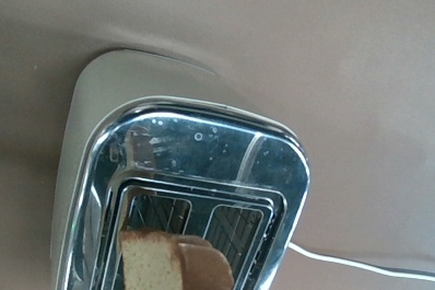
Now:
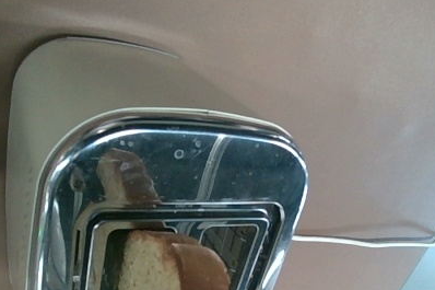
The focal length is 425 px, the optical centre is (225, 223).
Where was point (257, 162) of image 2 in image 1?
[264, 153]
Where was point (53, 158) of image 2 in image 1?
[97, 131]
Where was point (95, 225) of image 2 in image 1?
[125, 188]
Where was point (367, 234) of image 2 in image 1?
[385, 263]
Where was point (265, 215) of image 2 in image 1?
[270, 203]
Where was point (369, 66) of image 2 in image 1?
[392, 99]
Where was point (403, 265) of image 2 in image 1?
out of view
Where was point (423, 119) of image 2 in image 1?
out of view
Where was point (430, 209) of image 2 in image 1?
out of view
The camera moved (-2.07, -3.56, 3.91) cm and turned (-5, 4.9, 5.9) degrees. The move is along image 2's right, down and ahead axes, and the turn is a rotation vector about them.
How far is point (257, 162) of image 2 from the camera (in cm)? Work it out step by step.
Same point in image 1: (264, 153)
Lens distortion: small
With the camera's turn undone = (264, 153) rotated by (5, -4.9, -5.9) degrees = (219, 113)
Shift in y = 113 - 162 = -49 px
Pixels from centre = 113 - 223 = -110 px
Depth = (focal length × move down - pixels from centre × move ahead) / shift = (425 × (-3.56) - (-110) × 3.91) / (-49) = (-1513 - (-430.1)) / (-49) = -1082.9 / (-49) = 22.1 cm
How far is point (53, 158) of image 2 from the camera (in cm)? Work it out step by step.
Same point in image 1: (97, 131)
Lens distortion: small
With the camera's turn undone = (97, 131) rotated by (5, -4.9, -5.9) degrees = (42, 104)
Shift in y = 104 - 158 = -54 px
Pixels from centre = 104 - 223 = -119 px
Depth = (focal length × move down - pixels from centre × move ahead) / shift = (425 × (-3.56) - (-119) × 3.91) / (-54) = (-1513 - (-465.29)) / (-54) = -1047.71 / (-54) = 19.4 cm
